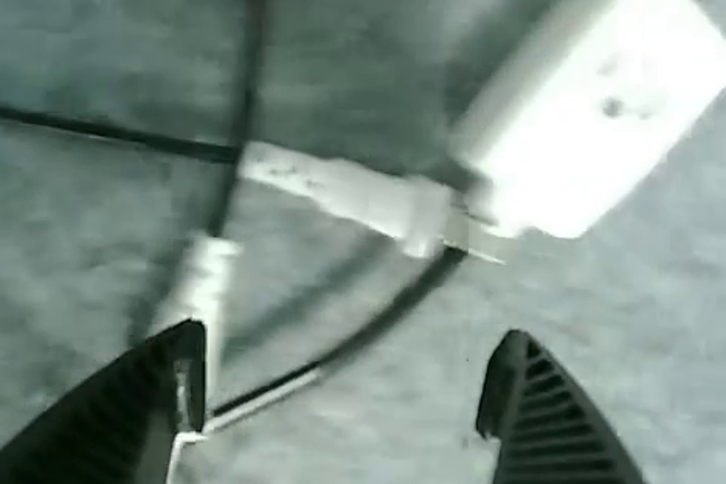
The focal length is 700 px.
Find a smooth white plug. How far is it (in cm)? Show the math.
Pixel: (622, 65)
Endpoints: (519, 48), (652, 167)
Span in the image = √((652 − 519)² + (167 − 48)²) = 178 px
Actual span ≈ 3.5 cm
Depth = focal length × actual span ÷ span in the image = 700 × 3.5 ÷ 178 = 13.8 cm
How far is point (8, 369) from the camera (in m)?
0.150
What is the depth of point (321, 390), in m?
0.160
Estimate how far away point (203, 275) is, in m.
0.152
